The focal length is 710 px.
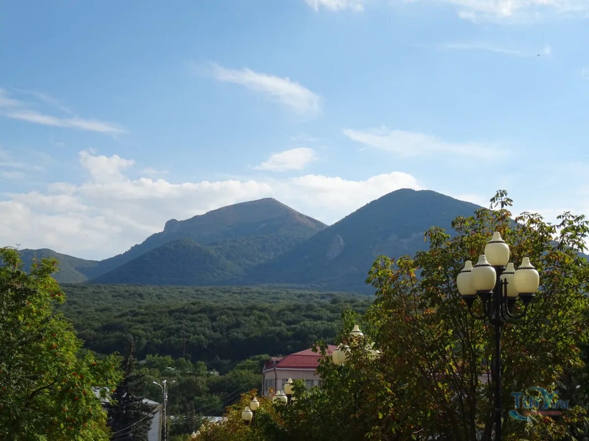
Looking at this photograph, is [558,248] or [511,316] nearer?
[511,316]

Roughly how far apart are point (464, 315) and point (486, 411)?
1.43m

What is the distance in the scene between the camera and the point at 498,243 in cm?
918

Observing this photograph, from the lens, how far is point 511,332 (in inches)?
414

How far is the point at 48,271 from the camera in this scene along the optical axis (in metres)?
22.3

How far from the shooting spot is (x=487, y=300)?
914cm

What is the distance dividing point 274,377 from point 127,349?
13466 mm

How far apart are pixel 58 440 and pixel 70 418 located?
4.89 feet

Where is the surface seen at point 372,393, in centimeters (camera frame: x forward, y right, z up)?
(1156, 128, -282)

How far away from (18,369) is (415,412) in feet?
35.8

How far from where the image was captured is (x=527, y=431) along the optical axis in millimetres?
10008

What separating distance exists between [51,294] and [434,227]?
1469 cm

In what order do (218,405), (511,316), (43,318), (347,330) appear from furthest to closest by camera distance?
(218,405)
(43,318)
(347,330)
(511,316)

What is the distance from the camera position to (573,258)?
11.1 metres

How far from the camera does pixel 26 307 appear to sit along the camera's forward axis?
789 inches

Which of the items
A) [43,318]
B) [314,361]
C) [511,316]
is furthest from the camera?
[314,361]

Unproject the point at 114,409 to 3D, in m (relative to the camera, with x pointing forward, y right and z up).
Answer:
(53.47, -13.61, -14.28)

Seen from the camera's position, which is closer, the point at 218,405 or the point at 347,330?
the point at 347,330

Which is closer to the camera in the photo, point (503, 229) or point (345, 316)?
point (503, 229)

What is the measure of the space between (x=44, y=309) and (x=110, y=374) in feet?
11.1

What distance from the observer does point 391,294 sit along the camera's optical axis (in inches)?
452

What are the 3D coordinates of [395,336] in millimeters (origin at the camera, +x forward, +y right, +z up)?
(10781, 1542, -1766)

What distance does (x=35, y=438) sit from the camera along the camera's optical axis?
16.9 meters
